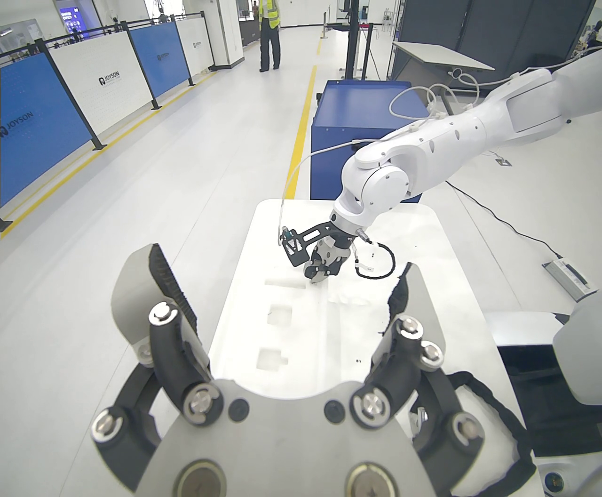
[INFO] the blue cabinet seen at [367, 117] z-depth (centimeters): 74.4
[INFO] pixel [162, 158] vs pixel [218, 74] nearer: pixel [162, 158]
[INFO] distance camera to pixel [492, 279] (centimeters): 123.0
